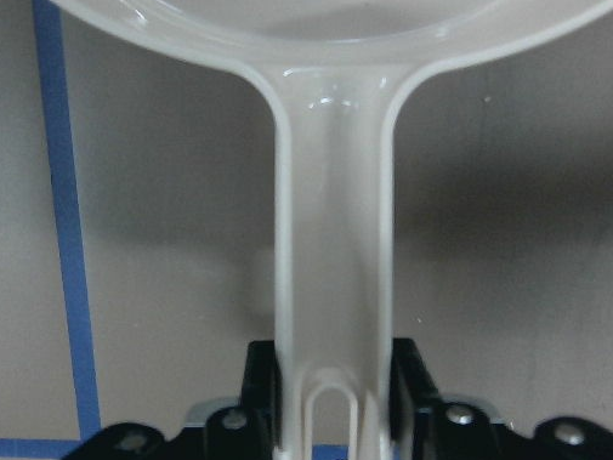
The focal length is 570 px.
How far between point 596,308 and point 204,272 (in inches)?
6.24

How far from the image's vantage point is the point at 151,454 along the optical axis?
102 millimetres

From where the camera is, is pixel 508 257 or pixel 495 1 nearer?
pixel 495 1

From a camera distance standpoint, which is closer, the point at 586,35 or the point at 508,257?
the point at 586,35

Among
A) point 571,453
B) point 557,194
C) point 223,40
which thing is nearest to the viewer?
point 571,453

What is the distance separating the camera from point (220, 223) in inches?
8.70

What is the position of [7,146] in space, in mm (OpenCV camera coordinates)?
(-113, -32, 213)

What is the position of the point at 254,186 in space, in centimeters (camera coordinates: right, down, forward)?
(-2.0, -1.7, 21.7)

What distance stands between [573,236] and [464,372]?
7.0cm

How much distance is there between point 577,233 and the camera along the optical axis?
0.731 feet

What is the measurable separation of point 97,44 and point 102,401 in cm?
14.6

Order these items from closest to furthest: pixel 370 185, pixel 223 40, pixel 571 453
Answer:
pixel 571 453
pixel 370 185
pixel 223 40

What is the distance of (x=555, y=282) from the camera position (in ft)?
0.748

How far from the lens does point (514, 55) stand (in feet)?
0.676

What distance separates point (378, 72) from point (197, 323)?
0.419ft

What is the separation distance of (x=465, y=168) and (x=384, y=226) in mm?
76

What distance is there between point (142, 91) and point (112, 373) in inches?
4.63

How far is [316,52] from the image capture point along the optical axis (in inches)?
7.88

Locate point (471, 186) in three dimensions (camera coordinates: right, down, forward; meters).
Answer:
(0.063, -0.017, 0.218)

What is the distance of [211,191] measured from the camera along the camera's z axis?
21.7 cm

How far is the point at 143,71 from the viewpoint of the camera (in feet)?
0.675

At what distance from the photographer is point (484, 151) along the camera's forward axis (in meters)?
0.214

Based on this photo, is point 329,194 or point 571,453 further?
point 329,194
